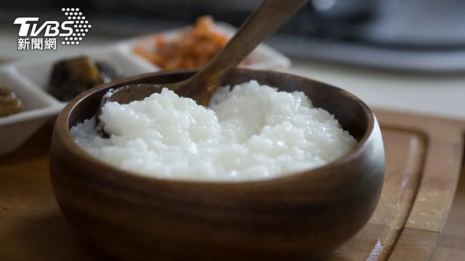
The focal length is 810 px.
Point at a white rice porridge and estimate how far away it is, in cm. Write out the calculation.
Position in the image: (217, 135)
Edge pixels: (74, 137), (349, 135)
Span in the image = sqrt((349 - 74)^2 + (137 - 135)^2) = 275 px
Real span ≈ 12.5 cm
Distance = focal length * real span / span in the image = 810 * 12.5 / 275 = 36.8 cm
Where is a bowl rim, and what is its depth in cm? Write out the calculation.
Position in the image: (142, 177)
Edge pixels: (53, 136), (367, 140)
Span in the image = sqrt((367 - 53)^2 + (140 - 136)^2) = 314 px
Real span ≈ 13.5 cm
Distance = focal length * real span / span in the image = 810 * 13.5 / 314 = 34.8 cm
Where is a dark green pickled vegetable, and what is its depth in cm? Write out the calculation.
Position in the image: (78, 77)
Edge pixels: (50, 84), (113, 68)
Span in the image = sqrt((113 - 50)^2 + (84 - 68)^2) = 65 px
Real span ≈ 3.9 cm
Distance = focal length * real span / span in the image = 810 * 3.9 / 65 = 48.6 cm
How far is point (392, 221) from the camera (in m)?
0.40
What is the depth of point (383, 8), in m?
0.63
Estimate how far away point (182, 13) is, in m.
0.69
